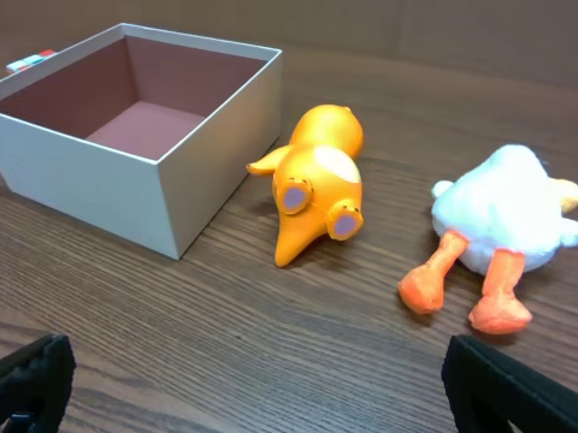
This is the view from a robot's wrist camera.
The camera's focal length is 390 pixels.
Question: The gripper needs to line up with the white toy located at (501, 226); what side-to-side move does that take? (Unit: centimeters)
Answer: Right: 15.3 cm.

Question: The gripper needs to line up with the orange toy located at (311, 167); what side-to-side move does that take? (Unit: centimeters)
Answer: Right: 3.8 cm.

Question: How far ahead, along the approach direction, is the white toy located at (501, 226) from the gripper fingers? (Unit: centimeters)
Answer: 14.6 cm.

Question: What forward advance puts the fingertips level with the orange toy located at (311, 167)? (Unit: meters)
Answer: 0.183 m.

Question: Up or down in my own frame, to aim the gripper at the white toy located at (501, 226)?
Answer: Down.

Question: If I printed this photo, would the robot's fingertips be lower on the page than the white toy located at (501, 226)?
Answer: Yes.

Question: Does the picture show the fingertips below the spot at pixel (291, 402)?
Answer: No.

